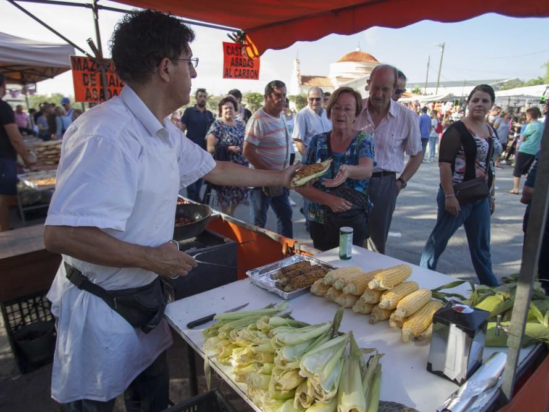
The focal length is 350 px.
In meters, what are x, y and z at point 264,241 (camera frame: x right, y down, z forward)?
(-0.10, 0.35, 3.35)

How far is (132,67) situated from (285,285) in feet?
4.83

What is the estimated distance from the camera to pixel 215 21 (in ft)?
14.8

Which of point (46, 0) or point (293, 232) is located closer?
point (46, 0)

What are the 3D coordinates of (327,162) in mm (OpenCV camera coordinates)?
(430, -349, 2809)

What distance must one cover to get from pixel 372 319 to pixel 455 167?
2.48 metres

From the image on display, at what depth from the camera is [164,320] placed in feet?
6.71

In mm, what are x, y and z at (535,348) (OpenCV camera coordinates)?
(1265, 693, 1686)

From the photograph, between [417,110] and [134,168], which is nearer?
[134,168]

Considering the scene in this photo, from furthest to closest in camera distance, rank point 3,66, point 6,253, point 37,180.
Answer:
point 3,66 → point 37,180 → point 6,253

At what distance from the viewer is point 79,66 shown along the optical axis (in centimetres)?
420

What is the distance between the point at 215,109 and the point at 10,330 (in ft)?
179

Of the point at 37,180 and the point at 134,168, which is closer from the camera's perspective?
the point at 134,168

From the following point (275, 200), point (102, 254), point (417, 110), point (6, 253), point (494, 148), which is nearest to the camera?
point (102, 254)

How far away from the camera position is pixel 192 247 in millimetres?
2827

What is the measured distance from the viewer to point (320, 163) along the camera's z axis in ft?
9.12

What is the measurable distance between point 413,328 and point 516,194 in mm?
9018

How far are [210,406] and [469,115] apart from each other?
3614 millimetres

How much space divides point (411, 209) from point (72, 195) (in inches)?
286

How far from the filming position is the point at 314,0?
10.5 feet

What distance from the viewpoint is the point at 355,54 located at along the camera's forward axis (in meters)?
51.3

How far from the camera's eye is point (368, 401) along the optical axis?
4.16 ft

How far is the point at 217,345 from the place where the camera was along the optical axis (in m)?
1.63
